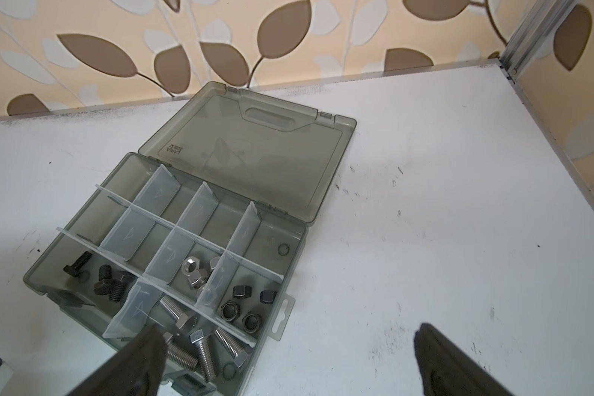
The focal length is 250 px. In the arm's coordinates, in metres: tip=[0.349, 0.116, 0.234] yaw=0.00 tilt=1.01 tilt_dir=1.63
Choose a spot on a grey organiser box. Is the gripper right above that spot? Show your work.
Grey organiser box: pixel (219, 189)
Where the gripper would land: (306, 350)
Offset right in the image ≈ -0.109 m
Offset up in the image ≈ 0.178 m
Image right, in the arm's axes = (cos(yaw), sin(yaw)) = (cos(0.00), sin(0.00)) = (1.000, 0.000)
Image up, in the arm's axes = (-sin(yaw), cos(yaw)) = (0.000, 1.000)
Move = offset right · image right + offset up · image up = -0.109 · (1.000, 0.000) + 0.178 · (0.000, 1.000) = (-0.109, 0.178) m
New position = tip + move = (0.349, 0.116) + (-0.109, 0.178) = (0.240, 0.294) m
Length of the move = √((-0.109)² + 0.178²) = 0.209 m
Lined up (within 0.02 m)? 0.209 ≥ 0.02, so no
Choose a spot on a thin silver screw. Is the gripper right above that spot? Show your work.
Thin silver screw: pixel (230, 346)
Where the gripper would land: (306, 350)
Offset right in the image ≈ -0.083 m
Offset up in the image ≈ 0.004 m
Image right, in the arm's axes = (cos(yaw), sin(yaw)) = (cos(0.00), sin(0.00)) = (1.000, 0.000)
Image up, in the arm's axes = (-sin(yaw), cos(yaw)) = (0.000, 1.000)
Move = offset right · image right + offset up · image up = -0.083 · (1.000, 0.000) + 0.004 · (0.000, 1.000) = (-0.083, 0.004) m
New position = tip + move = (0.349, 0.116) + (-0.083, 0.004) = (0.266, 0.120) m
Length of the move = √((-0.083)² + 0.004²) = 0.083 m
Lined up (within 0.02 m)? 0.083 ≥ 0.02, so no
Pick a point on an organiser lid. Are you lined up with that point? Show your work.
Organiser lid: pixel (262, 146)
Where the gripper would land: (306, 350)
Offset right in the image ≈ -0.060 m
Offset up in the image ≈ 0.275 m
Image right, in the arm's axes = (cos(yaw), sin(yaw)) = (cos(0.00), sin(0.00)) = (1.000, 0.000)
Image up, in the arm's axes = (-sin(yaw), cos(yaw)) = (0.000, 1.000)
Move = offset right · image right + offset up · image up = -0.060 · (1.000, 0.000) + 0.275 · (0.000, 1.000) = (-0.060, 0.275) m
New position = tip + move = (0.349, 0.116) + (-0.060, 0.275) = (0.289, 0.391) m
Length of the move = √((-0.060)² + 0.275²) = 0.281 m
Lined up (within 0.02 m)? 0.281 ≥ 0.02, so no
